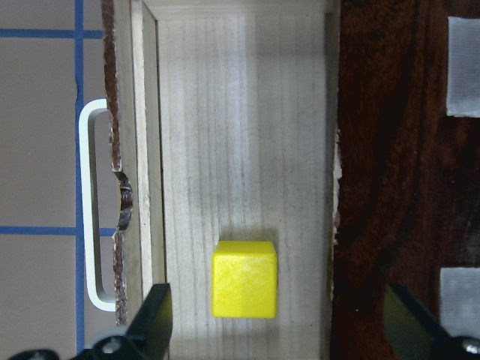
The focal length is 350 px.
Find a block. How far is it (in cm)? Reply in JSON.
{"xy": [244, 271], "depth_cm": 26.2}
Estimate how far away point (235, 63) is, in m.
0.30
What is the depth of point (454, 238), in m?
0.22
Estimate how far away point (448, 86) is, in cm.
22.0
